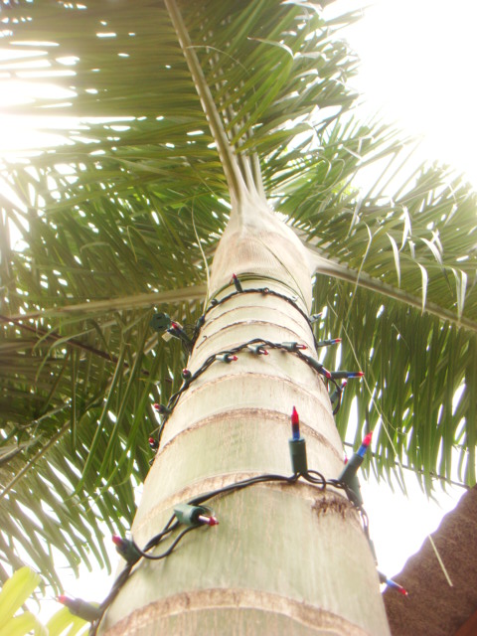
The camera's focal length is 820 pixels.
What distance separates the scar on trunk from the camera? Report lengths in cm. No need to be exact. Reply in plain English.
It's 61 cm away.
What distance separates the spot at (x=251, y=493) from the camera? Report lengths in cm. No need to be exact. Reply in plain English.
It's 60 cm away.
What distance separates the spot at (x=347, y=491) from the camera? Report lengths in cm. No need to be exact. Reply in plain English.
It's 65 cm away.
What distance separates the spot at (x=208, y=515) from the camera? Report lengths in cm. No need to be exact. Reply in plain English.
It's 58 cm away.
